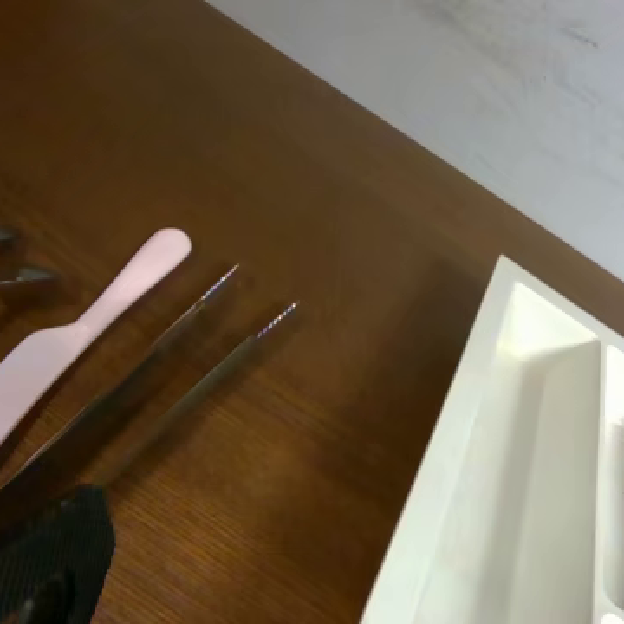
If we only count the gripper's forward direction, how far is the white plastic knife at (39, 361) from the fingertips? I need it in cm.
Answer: 13.6 centimeters forward.
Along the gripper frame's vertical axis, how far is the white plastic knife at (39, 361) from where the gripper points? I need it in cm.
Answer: You'd move 5.2 centimeters down.
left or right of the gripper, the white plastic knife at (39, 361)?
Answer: Left, that's it.
